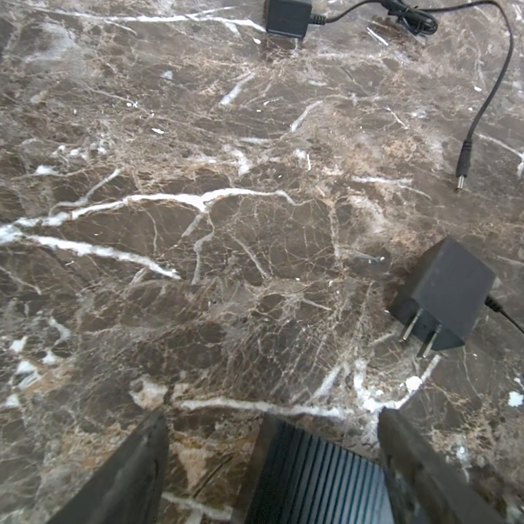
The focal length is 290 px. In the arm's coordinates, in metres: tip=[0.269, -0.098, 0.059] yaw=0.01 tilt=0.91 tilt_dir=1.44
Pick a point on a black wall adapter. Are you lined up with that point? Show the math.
Black wall adapter: at (437, 304)
Spot straight below the gripper: (250, 423)
Offset right in the picture ≈ 0.096 m
Offset up in the picture ≈ 0.052 m
Picture right, in the arm's axes = (cos(yaw), sin(yaw)) = (cos(0.01), sin(0.01)) = (1.000, 0.010)
Picture up, in the arm's axes = (-sin(yaw), cos(yaw)) = (-0.010, 1.000)
Move = offset right × picture right + offset up × picture up = 0.096 × (1.000, 0.010) + 0.052 × (-0.010, 1.000) = (0.095, 0.053) m
Target = tip + move = (0.269, -0.098) + (0.095, 0.053) = (0.364, -0.045) m
Distance to move = √(0.095² + 0.053²) = 0.109 m
Lined up (within 0.02 m)? 0.109 ≥ 0.02, so no
